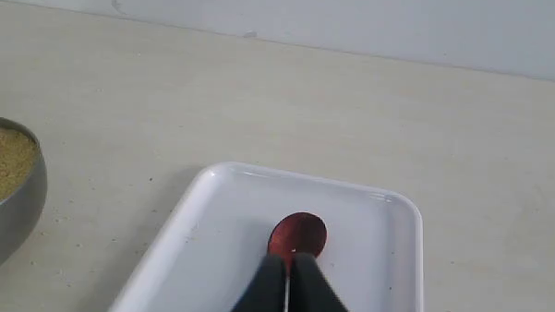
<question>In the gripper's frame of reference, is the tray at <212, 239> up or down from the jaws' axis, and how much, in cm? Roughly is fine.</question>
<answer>11 cm down.</answer>
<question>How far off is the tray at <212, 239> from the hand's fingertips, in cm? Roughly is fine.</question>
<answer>Approx. 26 cm.</answer>
